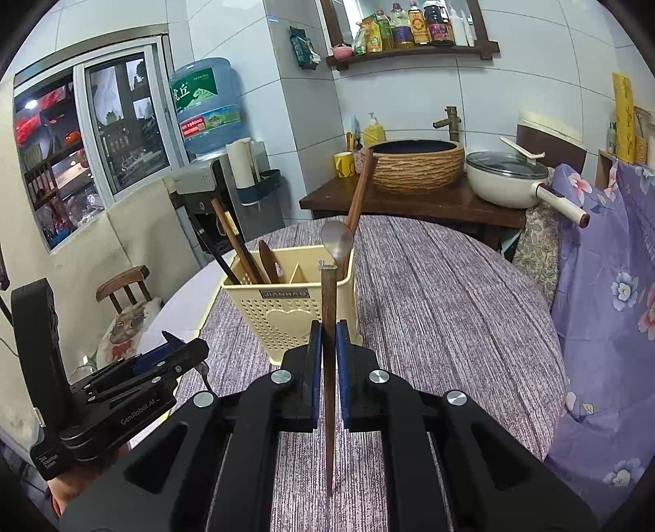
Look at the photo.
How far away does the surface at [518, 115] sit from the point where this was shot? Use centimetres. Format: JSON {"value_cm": 67.3}
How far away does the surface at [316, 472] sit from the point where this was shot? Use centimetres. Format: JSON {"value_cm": 20.3}
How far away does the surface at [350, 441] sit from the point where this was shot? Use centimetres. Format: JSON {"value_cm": 23.0}
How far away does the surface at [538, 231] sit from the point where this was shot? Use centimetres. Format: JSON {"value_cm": 53.4}
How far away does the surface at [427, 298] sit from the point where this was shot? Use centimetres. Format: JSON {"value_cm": 39.2}
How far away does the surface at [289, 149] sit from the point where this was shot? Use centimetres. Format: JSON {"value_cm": 89.0}
